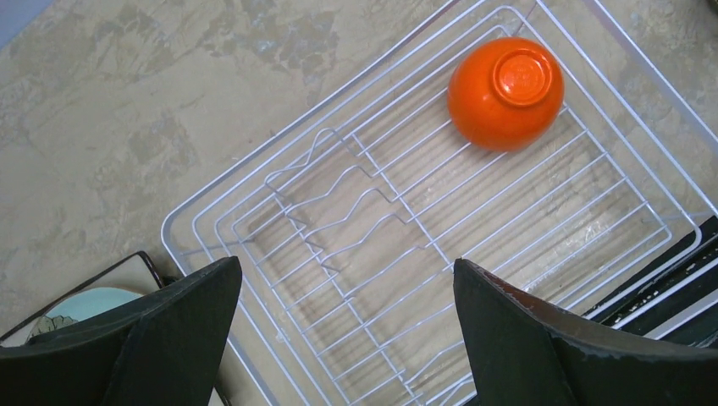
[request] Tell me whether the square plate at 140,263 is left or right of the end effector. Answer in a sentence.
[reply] In this image, the square plate at 140,263 sits on the gripper's left.
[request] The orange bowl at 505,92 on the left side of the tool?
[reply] No.
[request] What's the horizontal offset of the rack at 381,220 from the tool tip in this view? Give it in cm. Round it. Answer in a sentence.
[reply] The arm's lateral step to align the jaws with the rack at 381,220 is 3 cm to the right.
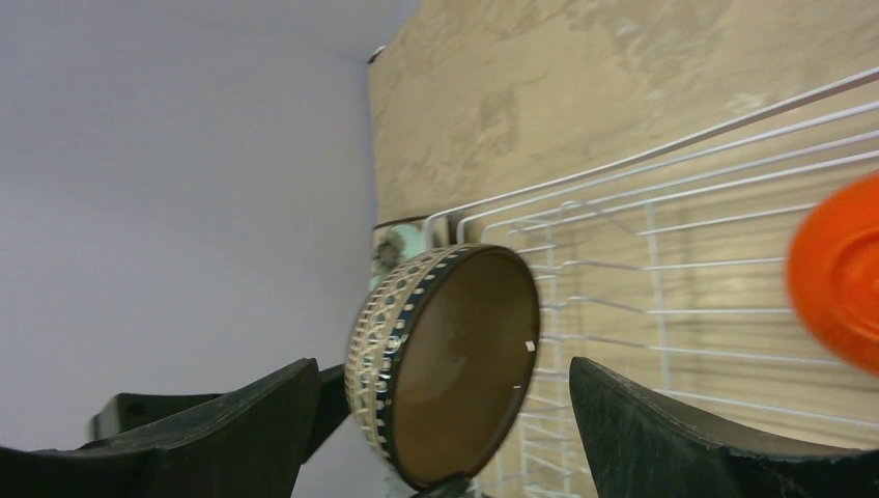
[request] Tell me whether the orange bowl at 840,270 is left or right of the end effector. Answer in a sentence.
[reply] In this image, the orange bowl at 840,270 sits on the gripper's right.
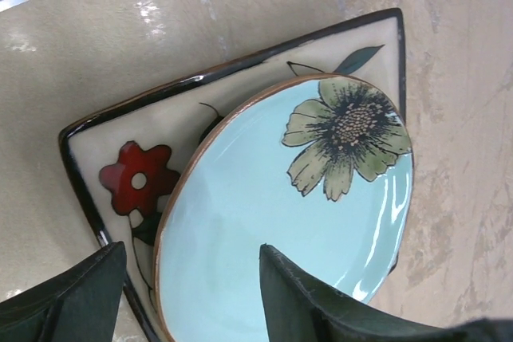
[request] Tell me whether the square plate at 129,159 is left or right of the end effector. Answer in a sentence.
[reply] In this image, the square plate at 129,159 sits on the gripper's left.
